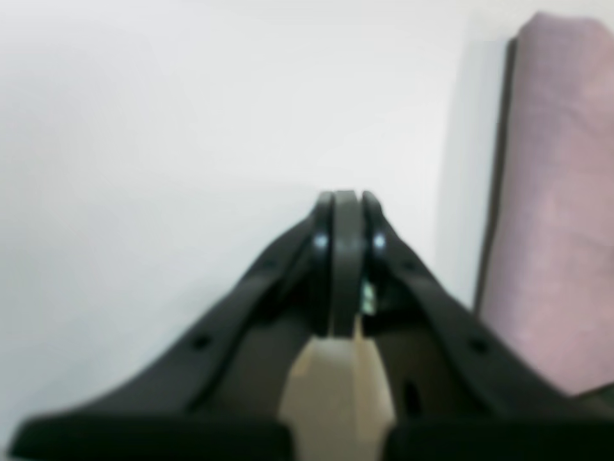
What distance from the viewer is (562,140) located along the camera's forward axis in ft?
0.413

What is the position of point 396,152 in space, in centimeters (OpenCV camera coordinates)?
(3.2, -2.8, 12.3)

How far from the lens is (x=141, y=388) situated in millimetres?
56

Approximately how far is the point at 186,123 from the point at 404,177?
0.245 feet

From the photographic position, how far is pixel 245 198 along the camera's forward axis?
0.113 m

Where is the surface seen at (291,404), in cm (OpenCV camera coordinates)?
(-0.6, 6.6, 13.1)

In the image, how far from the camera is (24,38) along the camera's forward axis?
0.091 meters

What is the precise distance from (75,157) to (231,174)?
40mm

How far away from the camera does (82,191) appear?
0.333ft

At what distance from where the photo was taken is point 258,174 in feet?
0.369

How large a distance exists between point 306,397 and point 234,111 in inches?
4.12

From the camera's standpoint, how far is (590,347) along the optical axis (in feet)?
0.471

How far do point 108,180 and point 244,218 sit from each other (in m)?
0.038

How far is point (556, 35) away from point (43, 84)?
6.49 inches

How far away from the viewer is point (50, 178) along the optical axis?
0.325 feet

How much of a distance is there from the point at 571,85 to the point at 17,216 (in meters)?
0.185

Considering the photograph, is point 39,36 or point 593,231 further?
point 593,231

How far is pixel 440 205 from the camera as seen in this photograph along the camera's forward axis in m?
0.133

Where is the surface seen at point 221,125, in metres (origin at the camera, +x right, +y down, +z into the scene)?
(-0.025, -0.031, 0.107)

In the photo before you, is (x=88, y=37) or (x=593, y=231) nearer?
(x=88, y=37)
